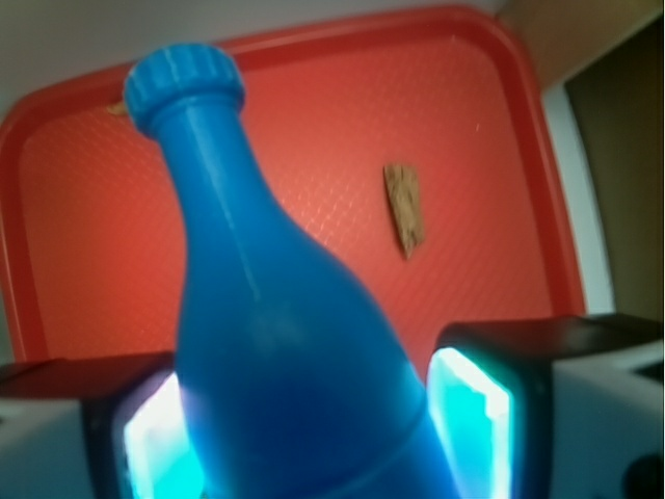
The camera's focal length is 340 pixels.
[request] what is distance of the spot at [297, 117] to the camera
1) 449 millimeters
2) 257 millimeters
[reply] 2
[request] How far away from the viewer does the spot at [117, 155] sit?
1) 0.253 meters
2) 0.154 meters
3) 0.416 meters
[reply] 1
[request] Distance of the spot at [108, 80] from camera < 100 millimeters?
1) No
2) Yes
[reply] 1
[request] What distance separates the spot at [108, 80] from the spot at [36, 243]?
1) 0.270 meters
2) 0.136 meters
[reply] 2
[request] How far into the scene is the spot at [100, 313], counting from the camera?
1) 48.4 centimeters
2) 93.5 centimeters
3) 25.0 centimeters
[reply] 3
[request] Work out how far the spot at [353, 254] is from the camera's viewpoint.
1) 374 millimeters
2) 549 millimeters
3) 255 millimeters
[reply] 3
